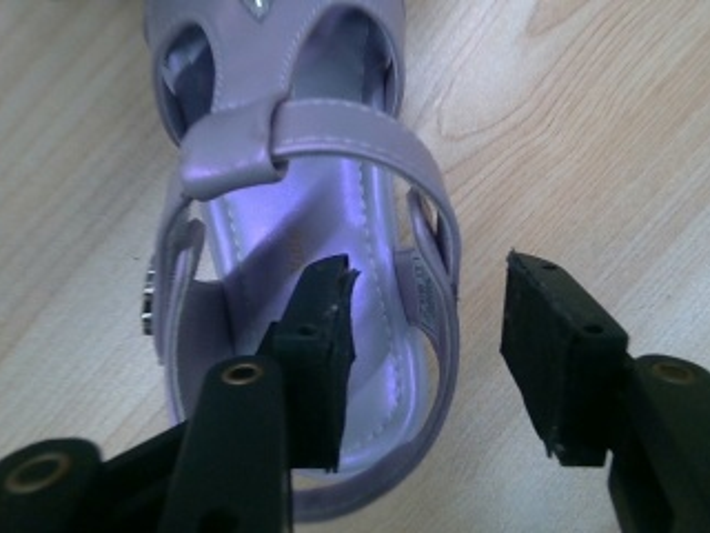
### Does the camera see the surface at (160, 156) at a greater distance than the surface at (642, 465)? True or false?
true

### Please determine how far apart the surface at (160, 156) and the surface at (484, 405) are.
13 centimetres

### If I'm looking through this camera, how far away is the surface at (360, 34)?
14 centimetres

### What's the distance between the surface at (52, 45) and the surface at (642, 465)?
19 centimetres

